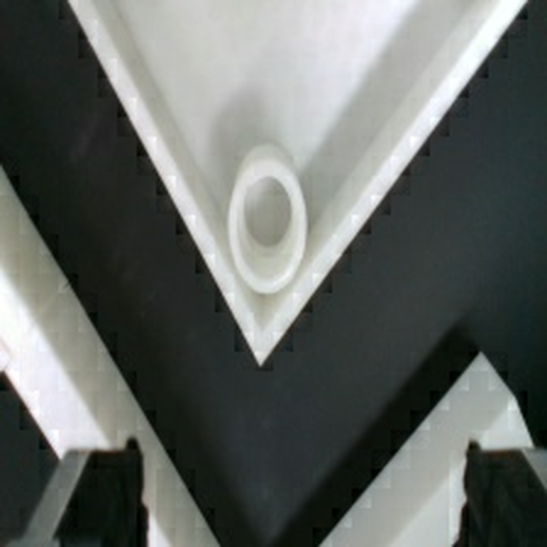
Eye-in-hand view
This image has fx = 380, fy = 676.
A string stretched from the spot at pixel (179, 269) to the spot at pixel (533, 267) would measure 17.7 centimetres.
Measured point to point, the spot at pixel (316, 409) and the spot at pixel (211, 321) are 6.1 centimetres apart.
The spot at pixel (316, 409) sits 20.3 centimetres from the camera.
The spot at pixel (533, 267) sits 19.5 centimetres from the camera.
Along the camera's viewing axis, the spot at pixel (211, 321) is 19.3 centimetres out.
The spot at pixel (3, 452) has a depth from the camera of 20.3 centimetres.
